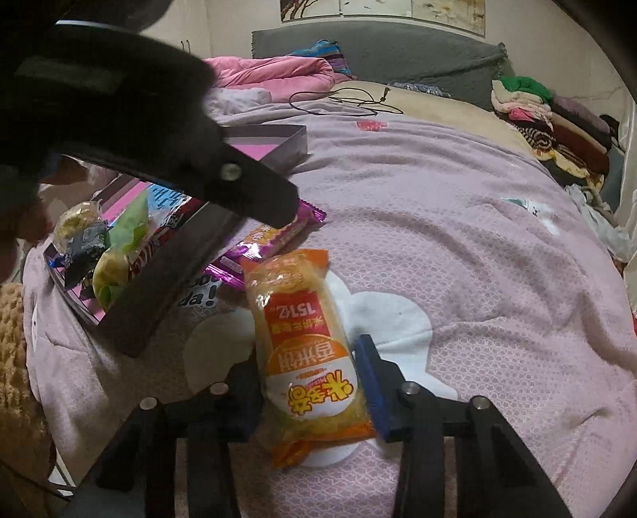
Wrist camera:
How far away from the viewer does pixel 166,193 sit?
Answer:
~23.0 cm.
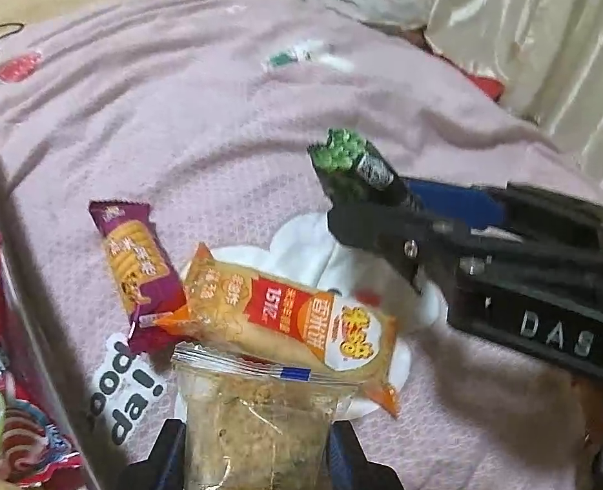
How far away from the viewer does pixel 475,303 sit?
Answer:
~9.5 cm.
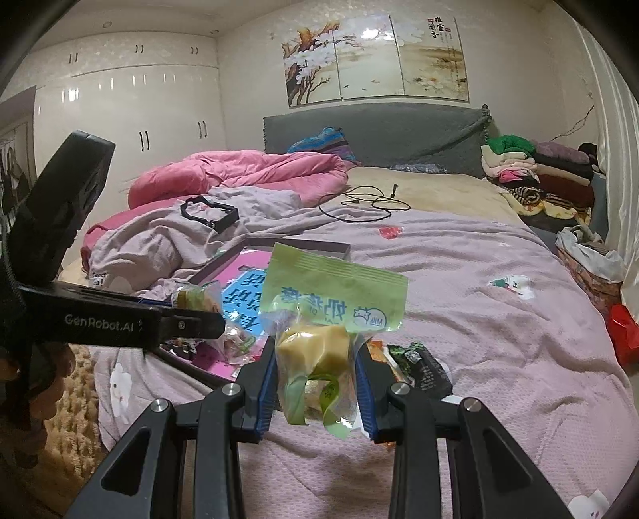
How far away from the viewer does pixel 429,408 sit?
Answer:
~6.3 cm.
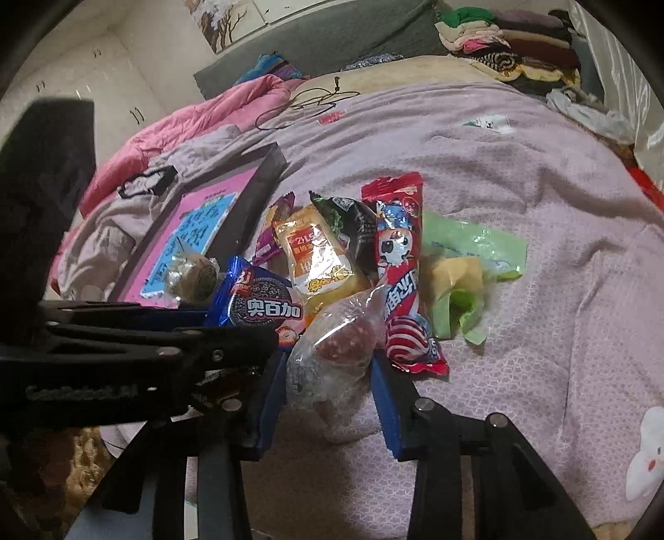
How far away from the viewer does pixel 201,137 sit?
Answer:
~58.9 cm.
